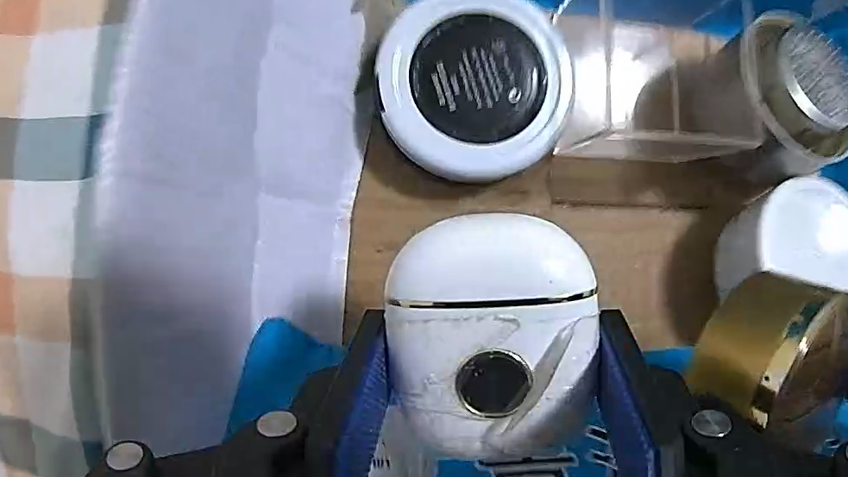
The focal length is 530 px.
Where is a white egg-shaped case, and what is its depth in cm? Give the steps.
Pixel: (490, 331)
Edge pixels: (387, 343), (598, 330)
Apparent size = sqrt((598 - 387)^2 + (343 - 330)^2) = 211 px
True size: about 4.5 cm
Depth = focal length * true size / apparent size = 530 * 4.5 / 211 = 11.3 cm
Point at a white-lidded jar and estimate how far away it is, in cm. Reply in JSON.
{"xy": [796, 252], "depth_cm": 19.1}
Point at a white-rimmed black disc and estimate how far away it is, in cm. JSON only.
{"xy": [474, 79], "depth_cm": 18.8}
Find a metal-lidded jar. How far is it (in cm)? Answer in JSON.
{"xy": [796, 97], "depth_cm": 17.9}
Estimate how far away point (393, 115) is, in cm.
18.3
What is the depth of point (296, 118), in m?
0.180
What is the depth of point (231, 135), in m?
0.150
